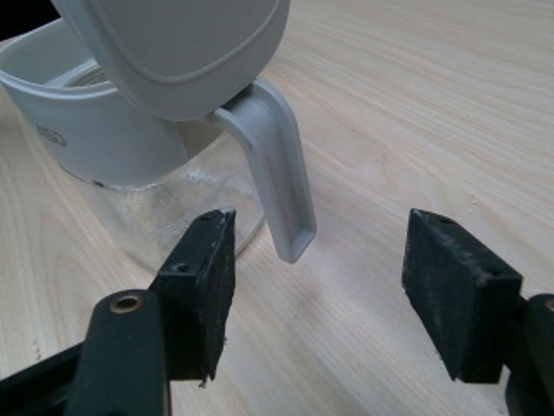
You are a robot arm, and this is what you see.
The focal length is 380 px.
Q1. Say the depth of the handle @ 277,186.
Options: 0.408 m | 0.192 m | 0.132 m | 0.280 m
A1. 0.132 m

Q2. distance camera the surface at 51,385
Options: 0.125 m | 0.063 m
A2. 0.063 m

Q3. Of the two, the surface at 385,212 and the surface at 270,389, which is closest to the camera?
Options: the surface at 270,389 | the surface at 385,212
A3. the surface at 270,389

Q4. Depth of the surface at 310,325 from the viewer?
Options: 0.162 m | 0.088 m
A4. 0.162 m

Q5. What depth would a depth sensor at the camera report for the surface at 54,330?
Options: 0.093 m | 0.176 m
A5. 0.176 m

